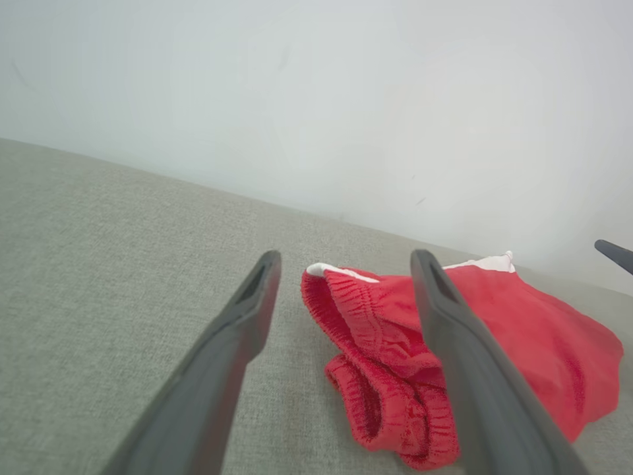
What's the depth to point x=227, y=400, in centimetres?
7.0 cm
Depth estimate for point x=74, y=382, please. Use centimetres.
14.9 cm
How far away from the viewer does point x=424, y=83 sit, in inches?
17.5 in
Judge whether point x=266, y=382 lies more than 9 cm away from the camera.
yes
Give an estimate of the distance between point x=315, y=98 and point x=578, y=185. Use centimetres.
48.1 cm
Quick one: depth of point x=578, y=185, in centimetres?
52.3 cm
